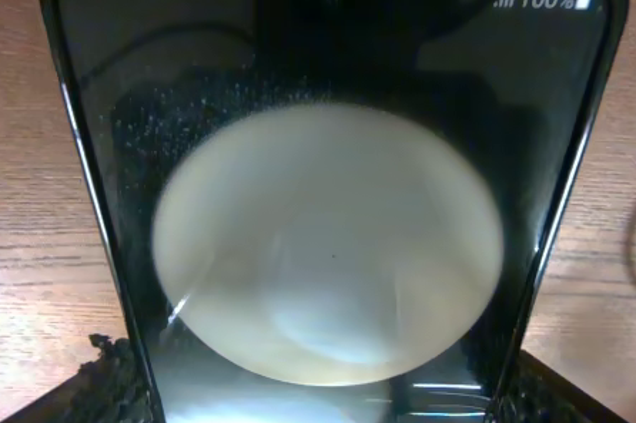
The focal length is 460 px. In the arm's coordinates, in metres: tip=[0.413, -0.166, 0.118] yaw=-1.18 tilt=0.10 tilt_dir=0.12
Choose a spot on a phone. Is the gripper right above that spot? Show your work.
Phone: at (461, 42)
Where the gripper would land: (328, 372)
Gap right in the image ≈ 0.016 m
Gap up in the image ≈ 0.065 m
Image right, in the arm's axes = (cos(yaw), sin(yaw)) = (cos(-1.18), sin(-1.18)) = (0.381, -0.925)
Image up, in the arm's axes = (-sin(yaw), cos(yaw)) = (0.925, 0.381)
Move = gap right × image right + gap up × image up = 0.016 × (0.381, -0.925) + 0.065 × (0.925, 0.381) = (0.066, 0.010) m
New position = tip + move = (0.413, -0.166) + (0.066, 0.010) = (0.479, -0.156) m
Length of the move = √(0.066² + 0.010²) = 0.067 m
Lined up (within 0.02 m)? 0.067 ≥ 0.02, so no
